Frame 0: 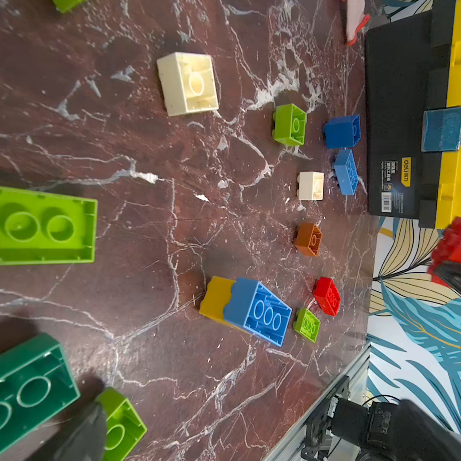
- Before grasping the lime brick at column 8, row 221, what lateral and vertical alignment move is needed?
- left: 10.7 centimetres, then up: 3.9 centimetres
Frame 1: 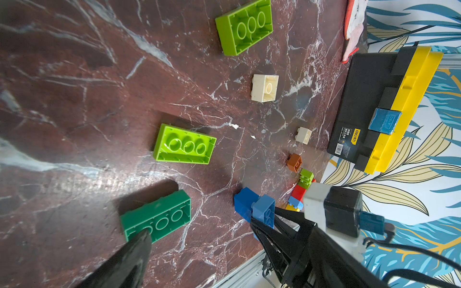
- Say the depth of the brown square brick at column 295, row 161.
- approximately 38.0 centimetres
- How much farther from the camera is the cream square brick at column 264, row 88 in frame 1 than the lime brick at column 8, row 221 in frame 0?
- 8.3 centimetres
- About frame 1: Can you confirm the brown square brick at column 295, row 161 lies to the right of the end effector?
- yes
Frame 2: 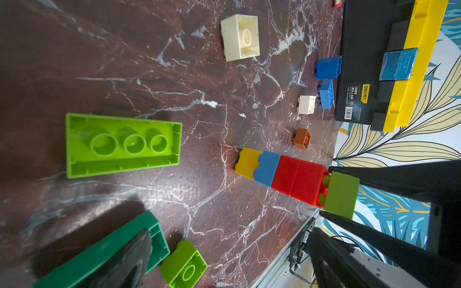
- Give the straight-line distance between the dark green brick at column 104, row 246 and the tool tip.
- approximately 8.1 centimetres
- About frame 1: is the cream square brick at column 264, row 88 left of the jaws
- no
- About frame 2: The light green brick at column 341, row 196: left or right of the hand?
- right
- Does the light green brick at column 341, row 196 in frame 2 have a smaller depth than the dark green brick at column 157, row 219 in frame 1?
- yes
